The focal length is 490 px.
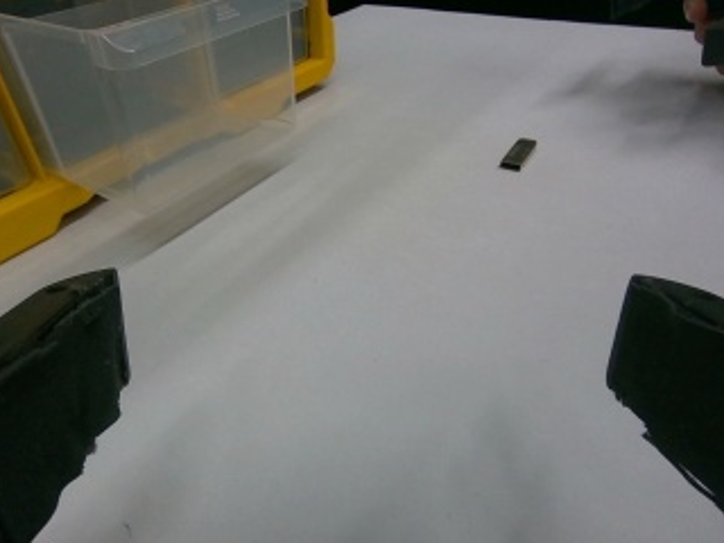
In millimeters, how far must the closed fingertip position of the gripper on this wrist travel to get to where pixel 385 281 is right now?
107

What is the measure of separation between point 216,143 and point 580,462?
206 millimetres

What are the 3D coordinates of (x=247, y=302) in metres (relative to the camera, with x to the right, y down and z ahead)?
(-0.050, 0.013, 0.210)

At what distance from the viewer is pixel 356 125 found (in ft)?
1.17

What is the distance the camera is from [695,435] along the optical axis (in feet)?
0.25

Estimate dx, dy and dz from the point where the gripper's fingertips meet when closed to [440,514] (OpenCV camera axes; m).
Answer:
(0.022, 0.061, 0.027)

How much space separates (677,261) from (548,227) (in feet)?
0.18

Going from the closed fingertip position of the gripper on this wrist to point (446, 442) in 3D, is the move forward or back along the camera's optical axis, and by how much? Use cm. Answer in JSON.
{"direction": "forward", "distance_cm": 4.5}

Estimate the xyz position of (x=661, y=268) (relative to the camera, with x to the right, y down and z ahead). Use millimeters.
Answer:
(131, -1, 226)

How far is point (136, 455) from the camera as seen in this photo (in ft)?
0.50

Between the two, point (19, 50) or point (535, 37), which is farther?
point (535, 37)

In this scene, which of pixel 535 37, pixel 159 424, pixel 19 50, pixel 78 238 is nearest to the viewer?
pixel 159 424

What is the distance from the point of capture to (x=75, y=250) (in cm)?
24.1

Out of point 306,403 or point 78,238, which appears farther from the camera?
point 78,238

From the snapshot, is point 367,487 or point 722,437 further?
point 367,487

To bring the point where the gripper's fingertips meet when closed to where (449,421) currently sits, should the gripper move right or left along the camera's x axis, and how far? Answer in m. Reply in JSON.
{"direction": "right", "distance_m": 0.028}

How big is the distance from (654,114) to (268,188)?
0.903 feet

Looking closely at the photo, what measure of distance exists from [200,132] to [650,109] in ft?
1.04

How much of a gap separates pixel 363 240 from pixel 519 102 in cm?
21.2

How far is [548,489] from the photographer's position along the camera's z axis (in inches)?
5.79

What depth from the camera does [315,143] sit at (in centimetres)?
33.3

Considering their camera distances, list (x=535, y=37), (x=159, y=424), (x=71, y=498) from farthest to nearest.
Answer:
(x=535, y=37)
(x=159, y=424)
(x=71, y=498)

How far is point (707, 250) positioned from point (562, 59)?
0.952ft

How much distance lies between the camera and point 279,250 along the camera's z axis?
239 mm

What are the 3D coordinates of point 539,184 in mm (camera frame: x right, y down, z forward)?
(99, -49, 285)

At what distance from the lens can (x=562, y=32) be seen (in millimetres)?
531

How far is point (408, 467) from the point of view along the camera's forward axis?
152 mm
